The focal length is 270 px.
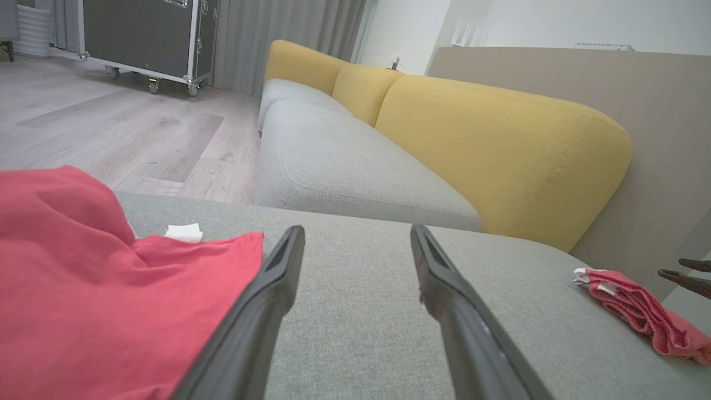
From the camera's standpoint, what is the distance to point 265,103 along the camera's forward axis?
1.593 meters

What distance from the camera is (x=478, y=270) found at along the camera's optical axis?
33.8 centimetres

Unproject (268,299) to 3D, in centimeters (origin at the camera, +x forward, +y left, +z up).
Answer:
(7.3, 2.4, -2.3)

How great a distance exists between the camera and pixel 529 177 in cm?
68.0

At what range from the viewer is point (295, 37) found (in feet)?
9.784

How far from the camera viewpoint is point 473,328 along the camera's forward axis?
67 millimetres

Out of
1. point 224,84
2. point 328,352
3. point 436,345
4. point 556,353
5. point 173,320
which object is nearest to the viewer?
point 173,320

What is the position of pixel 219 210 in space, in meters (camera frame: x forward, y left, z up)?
(0.307, 0.156, 0.002)

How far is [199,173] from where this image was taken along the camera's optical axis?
1132 millimetres

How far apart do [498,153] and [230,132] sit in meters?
1.559

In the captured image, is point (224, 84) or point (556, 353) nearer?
point (556, 353)

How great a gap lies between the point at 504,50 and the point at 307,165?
1158 millimetres

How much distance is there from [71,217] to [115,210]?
0.031 metres

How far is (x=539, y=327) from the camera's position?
0.882ft

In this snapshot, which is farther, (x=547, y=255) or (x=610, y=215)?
(x=610, y=215)

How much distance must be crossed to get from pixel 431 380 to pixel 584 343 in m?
0.206

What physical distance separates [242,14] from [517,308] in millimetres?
3546

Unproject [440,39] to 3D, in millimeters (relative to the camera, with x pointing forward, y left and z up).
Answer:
(1649, -522, 1068)

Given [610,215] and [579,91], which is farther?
[579,91]

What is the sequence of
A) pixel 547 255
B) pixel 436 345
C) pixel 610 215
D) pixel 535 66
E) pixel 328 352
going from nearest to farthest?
1. pixel 328 352
2. pixel 436 345
3. pixel 547 255
4. pixel 610 215
5. pixel 535 66

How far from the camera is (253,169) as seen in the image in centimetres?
132.4

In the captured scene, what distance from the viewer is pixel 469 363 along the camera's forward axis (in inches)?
2.43

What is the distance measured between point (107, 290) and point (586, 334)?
42.8 centimetres
